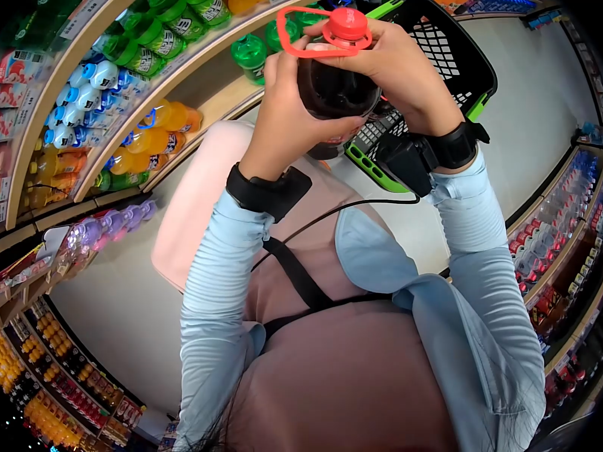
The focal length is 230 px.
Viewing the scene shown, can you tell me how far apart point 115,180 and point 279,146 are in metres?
0.845

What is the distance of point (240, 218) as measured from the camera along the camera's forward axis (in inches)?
9.01

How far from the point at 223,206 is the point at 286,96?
0.128 metres

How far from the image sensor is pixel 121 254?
3.729ft

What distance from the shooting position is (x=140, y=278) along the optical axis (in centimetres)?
125.7

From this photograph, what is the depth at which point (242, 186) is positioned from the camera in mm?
218

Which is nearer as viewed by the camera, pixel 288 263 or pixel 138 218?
pixel 288 263

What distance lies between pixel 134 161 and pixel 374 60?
2.595ft

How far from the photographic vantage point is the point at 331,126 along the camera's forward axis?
0.675 ft

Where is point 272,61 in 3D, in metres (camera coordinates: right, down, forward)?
(-0.028, -0.169, 0.192)

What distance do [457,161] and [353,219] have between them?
23.4 centimetres

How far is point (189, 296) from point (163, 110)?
56.7 cm

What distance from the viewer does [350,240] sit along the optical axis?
376 mm

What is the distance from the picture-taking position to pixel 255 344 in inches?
13.54

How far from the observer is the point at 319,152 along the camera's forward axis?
525mm

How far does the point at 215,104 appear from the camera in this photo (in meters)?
0.778

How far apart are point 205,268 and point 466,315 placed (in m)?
0.277

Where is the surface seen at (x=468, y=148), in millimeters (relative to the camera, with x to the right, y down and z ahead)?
(143, -66, 151)

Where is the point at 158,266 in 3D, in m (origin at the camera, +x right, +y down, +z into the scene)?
(-0.385, 0.109, 0.529)
